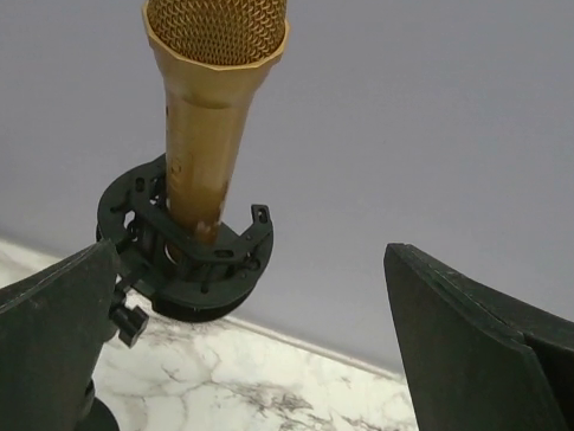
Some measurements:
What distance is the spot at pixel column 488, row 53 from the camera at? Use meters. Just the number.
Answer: 0.345
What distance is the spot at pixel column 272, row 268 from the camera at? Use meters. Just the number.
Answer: 0.531
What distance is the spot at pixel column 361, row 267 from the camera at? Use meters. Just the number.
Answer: 0.518
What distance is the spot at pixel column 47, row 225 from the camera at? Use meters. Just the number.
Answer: 0.508
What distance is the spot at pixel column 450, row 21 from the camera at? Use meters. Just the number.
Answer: 0.330
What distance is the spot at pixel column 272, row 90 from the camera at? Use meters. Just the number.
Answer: 0.377
